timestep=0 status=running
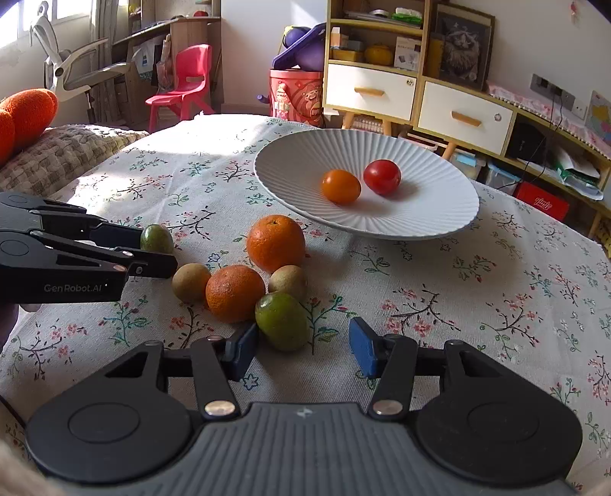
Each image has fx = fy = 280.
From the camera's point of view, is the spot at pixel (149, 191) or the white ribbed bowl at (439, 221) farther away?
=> Farther: the spot at pixel (149, 191)
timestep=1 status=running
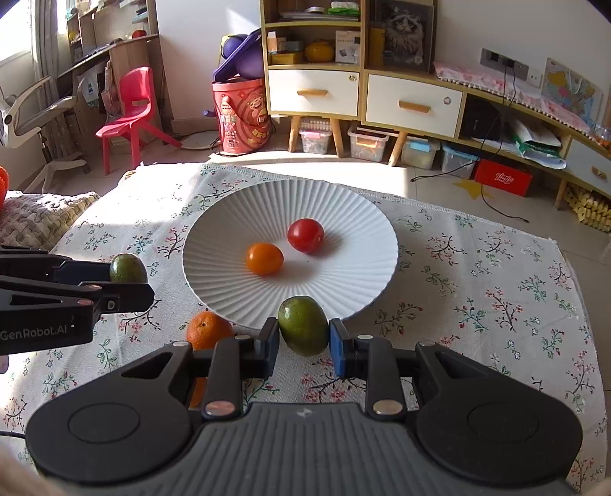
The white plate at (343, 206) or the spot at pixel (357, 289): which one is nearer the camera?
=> The spot at pixel (357, 289), it seems.
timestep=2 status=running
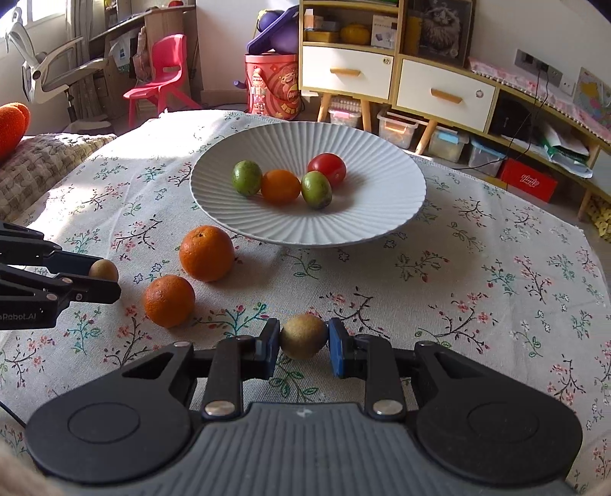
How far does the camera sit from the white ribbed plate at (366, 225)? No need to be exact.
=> Depth: 205 mm.
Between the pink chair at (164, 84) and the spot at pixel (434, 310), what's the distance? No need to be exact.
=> About 1423 mm.
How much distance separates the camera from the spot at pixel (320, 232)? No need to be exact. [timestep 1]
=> Depth: 295 mm.
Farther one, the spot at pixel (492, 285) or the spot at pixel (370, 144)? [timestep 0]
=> The spot at pixel (370, 144) is the more distant one.
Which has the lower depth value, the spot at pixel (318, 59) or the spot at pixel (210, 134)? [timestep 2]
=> That would be the spot at pixel (210, 134).
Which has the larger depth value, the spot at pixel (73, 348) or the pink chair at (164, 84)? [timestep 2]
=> The pink chair at (164, 84) is more distant.
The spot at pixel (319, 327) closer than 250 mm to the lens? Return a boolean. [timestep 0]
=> true
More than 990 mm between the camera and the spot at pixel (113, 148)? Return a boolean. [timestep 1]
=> true
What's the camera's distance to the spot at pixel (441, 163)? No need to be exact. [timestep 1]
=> Maybe 1115 mm.
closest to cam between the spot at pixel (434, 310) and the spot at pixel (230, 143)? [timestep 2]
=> The spot at pixel (434, 310) is the nearer one.
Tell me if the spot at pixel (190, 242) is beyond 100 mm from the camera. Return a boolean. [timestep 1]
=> true
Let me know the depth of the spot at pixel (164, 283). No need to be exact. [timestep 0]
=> Approximately 191 mm.
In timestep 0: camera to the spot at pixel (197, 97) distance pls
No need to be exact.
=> Roughly 1154 mm.
